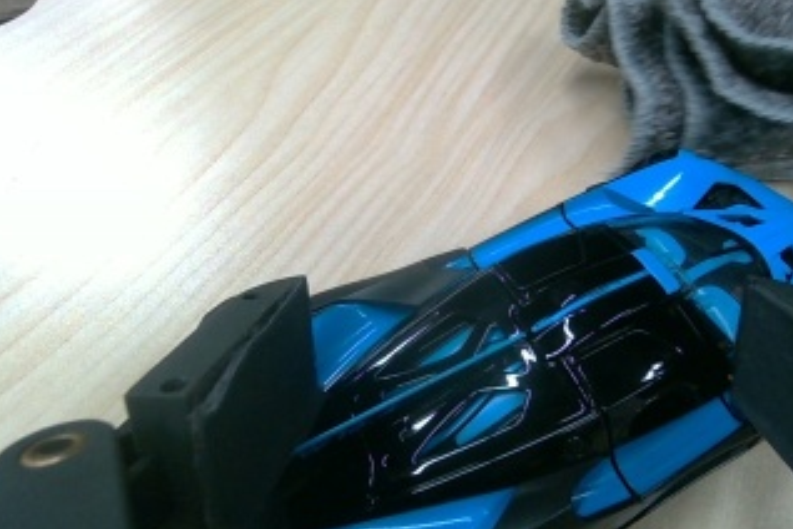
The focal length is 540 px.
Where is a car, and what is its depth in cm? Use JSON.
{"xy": [524, 358], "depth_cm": 9.9}
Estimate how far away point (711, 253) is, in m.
0.12
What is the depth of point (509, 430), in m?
0.09
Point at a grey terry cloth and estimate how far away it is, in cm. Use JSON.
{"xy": [764, 88], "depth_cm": 14.6}
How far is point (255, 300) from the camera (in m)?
0.08
